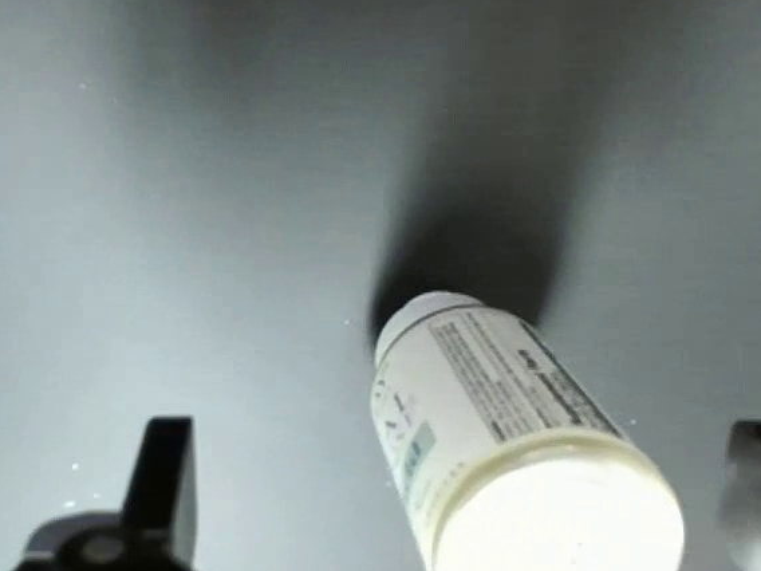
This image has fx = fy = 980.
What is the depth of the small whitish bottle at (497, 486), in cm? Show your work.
Physical span ≈ 5.0 cm
Opposite edges: (420, 555), (594, 400)
Apparent span = sqrt((594 - 420)^2 + (555 - 400)^2) = 233 px
Depth = focal length * physical span / apparent span = 980 * 5.0 / 233 = 21.0 cm
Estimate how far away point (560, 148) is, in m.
0.276
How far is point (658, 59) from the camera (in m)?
0.269
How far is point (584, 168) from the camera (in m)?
0.279
